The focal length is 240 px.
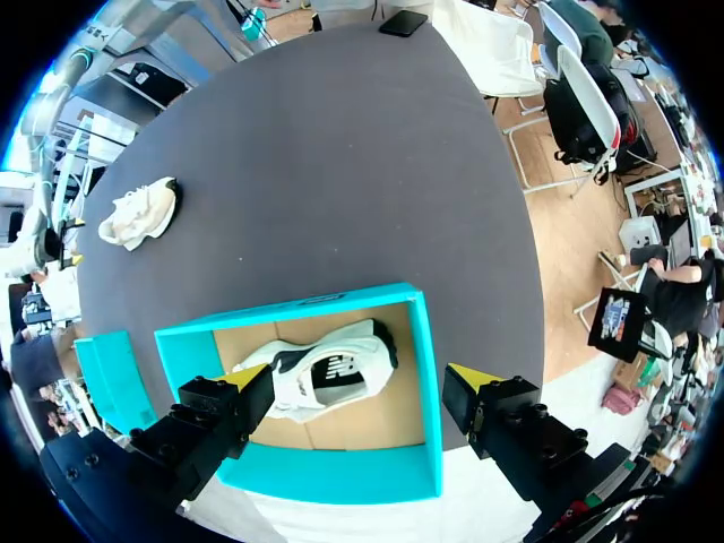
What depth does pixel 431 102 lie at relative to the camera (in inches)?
13.04

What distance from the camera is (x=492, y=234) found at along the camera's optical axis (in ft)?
1.08

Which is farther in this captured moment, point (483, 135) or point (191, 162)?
point (191, 162)

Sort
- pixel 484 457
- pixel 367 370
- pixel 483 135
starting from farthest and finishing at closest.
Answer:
1. pixel 483 135
2. pixel 367 370
3. pixel 484 457

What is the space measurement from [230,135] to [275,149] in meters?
0.14

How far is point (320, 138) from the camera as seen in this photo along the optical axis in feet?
1.17

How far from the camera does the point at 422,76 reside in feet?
1.08

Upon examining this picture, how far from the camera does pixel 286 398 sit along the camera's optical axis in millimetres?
263

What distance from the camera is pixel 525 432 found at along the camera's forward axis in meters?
0.04

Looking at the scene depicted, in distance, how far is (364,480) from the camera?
0.905ft

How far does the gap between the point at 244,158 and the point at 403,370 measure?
0.46 metres

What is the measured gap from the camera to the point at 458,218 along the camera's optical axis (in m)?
0.34

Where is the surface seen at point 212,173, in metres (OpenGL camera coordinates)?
(-0.298, 0.209, -0.383)

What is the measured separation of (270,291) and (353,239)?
15.8 centimetres

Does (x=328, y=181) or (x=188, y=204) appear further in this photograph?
(x=188, y=204)

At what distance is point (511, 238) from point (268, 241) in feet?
1.30

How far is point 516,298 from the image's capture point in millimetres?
328

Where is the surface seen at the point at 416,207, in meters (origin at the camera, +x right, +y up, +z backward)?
(0.086, 0.105, -0.342)

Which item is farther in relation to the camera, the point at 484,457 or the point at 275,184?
the point at 275,184

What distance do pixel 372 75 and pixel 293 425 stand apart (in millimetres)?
684

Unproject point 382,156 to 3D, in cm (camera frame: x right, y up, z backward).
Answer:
(3.7, 19.2, -34.5)

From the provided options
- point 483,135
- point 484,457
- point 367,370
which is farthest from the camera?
point 483,135

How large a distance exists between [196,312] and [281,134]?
381 millimetres
